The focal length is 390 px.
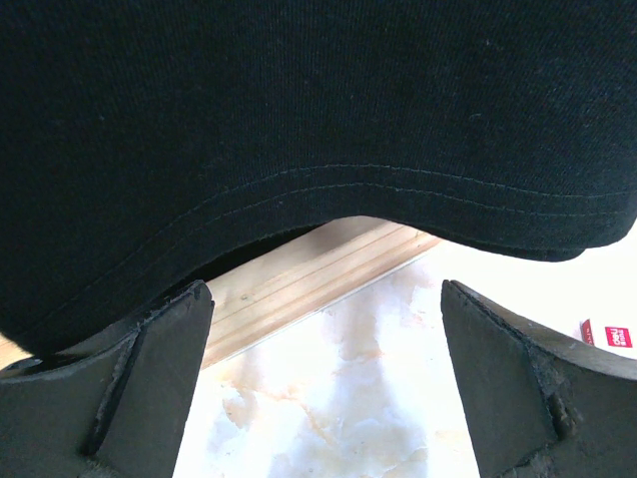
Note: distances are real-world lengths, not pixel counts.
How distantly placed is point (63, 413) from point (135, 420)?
27 mm

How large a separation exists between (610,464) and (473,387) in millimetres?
52

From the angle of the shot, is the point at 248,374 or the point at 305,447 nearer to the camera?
the point at 305,447

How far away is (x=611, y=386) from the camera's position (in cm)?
5.8

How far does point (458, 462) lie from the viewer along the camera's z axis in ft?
0.577

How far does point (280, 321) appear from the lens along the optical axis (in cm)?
21.9

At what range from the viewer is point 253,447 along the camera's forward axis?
193 millimetres

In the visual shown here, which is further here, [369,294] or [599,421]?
[369,294]

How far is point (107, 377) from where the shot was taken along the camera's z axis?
0.081 m

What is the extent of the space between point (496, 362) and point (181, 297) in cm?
9.3

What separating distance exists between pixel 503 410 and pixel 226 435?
5.88 inches

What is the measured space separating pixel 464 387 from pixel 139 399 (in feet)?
0.308

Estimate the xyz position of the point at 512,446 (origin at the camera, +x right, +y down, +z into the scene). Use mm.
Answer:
(46, 49, 90)

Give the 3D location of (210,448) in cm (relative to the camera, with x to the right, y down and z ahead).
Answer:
(-5.4, 10.5, 19.5)

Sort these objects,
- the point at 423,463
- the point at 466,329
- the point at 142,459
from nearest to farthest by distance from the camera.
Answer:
the point at 142,459, the point at 466,329, the point at 423,463

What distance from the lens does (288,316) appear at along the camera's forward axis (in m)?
0.220

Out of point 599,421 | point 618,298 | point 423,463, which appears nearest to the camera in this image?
point 599,421

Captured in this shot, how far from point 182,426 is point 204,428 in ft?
0.297

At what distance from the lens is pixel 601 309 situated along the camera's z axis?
0.681ft

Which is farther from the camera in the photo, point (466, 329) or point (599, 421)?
point (466, 329)

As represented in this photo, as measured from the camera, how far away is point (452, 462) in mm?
177

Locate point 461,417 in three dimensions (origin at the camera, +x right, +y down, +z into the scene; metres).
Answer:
(0.069, 0.086, 0.187)

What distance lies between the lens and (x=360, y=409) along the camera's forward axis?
0.643ft
